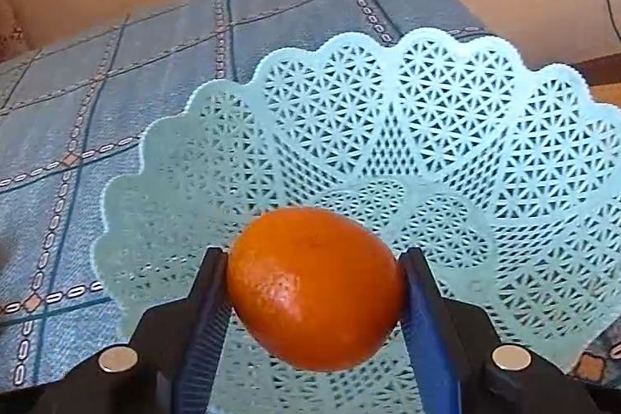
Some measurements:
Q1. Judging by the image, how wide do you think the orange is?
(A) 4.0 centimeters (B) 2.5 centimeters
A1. A

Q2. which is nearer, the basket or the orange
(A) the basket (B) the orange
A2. B

